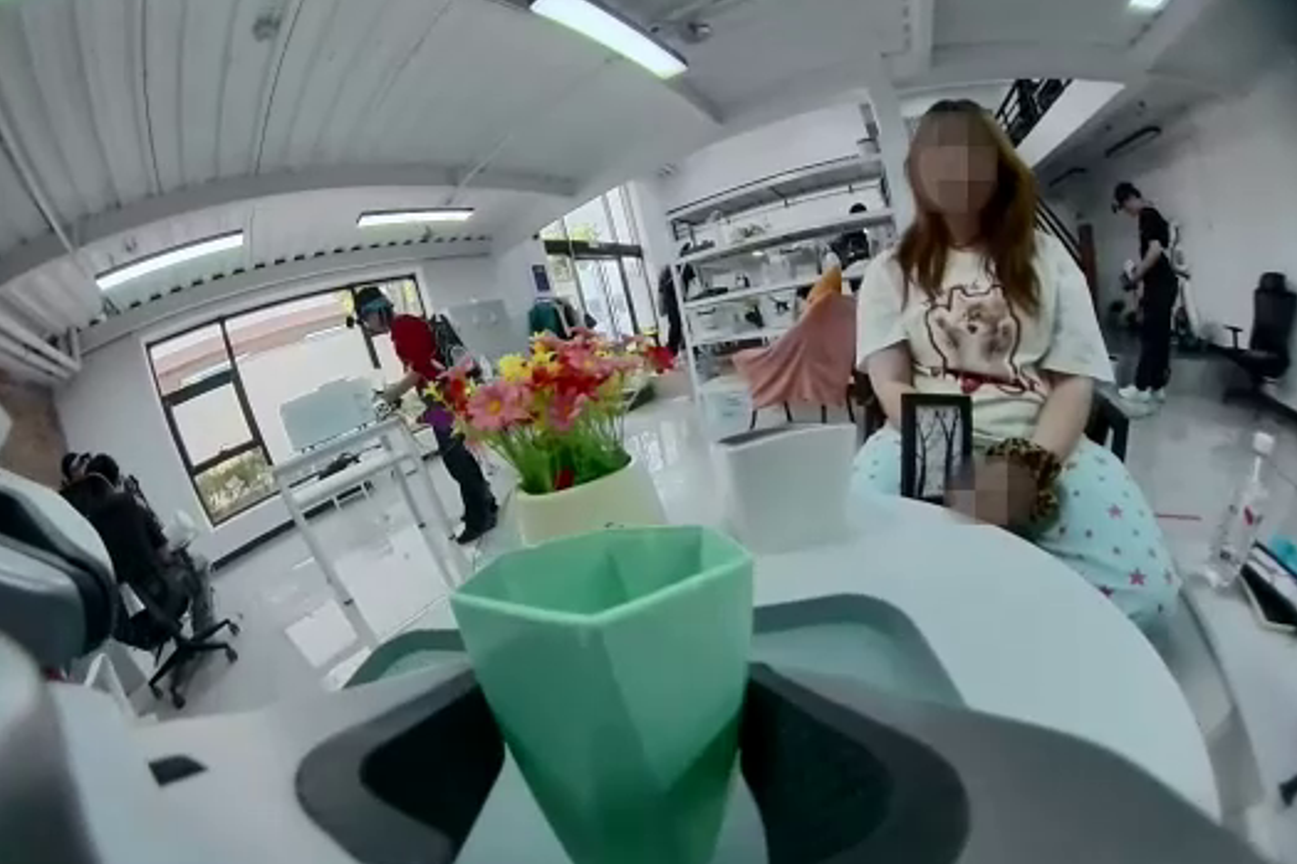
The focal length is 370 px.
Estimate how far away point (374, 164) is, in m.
2.193
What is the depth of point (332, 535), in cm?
288.3
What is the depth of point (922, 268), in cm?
51.4
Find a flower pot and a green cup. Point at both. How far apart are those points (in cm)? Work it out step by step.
Flower pot: pixel (622, 501), depth ≈ 28.1 cm
Green cup: pixel (607, 644), depth ≈ 5.5 cm
Offset in the image plane ≈ 1.4 cm
Depth offset = 28.1 − 5.5 = 22.6 cm
Distance = √(offset in the image plane² + depth offset²) = √(1.4² + 22.6²) = 22.6 cm
